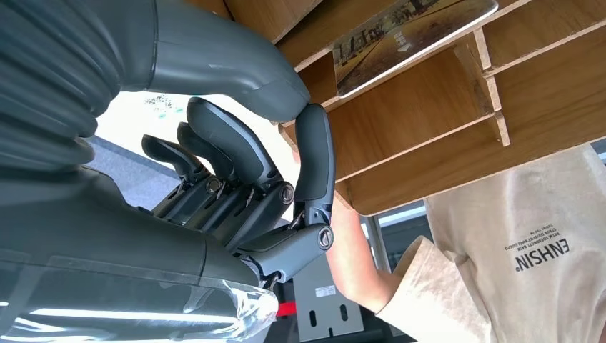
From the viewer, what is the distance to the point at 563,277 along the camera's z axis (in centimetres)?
39.6

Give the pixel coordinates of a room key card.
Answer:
(411, 33)

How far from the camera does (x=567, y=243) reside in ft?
1.317

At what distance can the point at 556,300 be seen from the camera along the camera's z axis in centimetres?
39.5

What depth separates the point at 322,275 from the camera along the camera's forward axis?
0.732 meters
